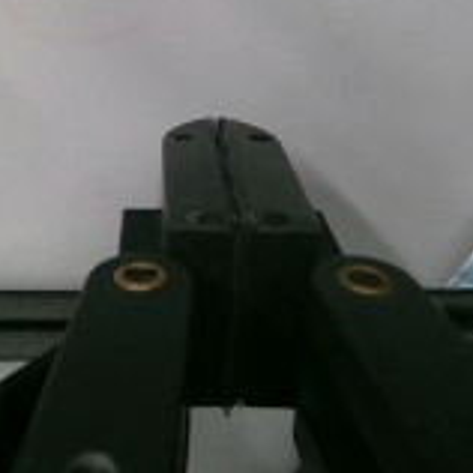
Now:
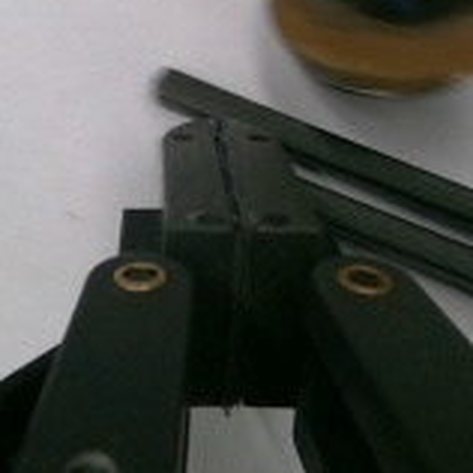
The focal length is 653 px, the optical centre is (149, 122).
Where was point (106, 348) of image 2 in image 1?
on the gripper
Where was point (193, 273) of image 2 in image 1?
on the gripper
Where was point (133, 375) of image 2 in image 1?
on the gripper
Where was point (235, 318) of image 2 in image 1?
on the gripper
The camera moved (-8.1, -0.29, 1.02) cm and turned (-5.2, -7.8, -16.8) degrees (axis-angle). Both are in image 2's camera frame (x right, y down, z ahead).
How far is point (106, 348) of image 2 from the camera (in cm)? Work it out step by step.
Same point in image 1: it moves with the camera, so can't triangulate
Depth by eye ≈ 5.5 cm
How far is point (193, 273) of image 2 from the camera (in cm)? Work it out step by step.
Same point in image 1: it moves with the camera, so can't triangulate
Depth by eye ≈ 7.1 cm
